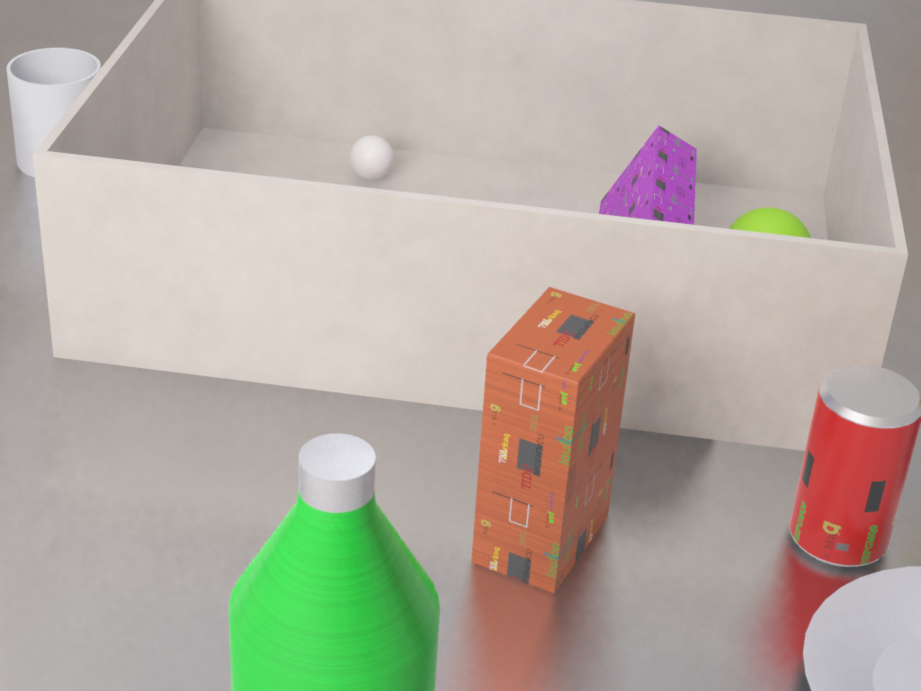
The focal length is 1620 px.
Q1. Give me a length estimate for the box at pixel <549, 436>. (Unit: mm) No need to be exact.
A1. 187

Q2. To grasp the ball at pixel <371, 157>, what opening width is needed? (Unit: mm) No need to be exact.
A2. 39

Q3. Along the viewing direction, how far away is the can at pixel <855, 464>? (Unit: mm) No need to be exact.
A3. 1018

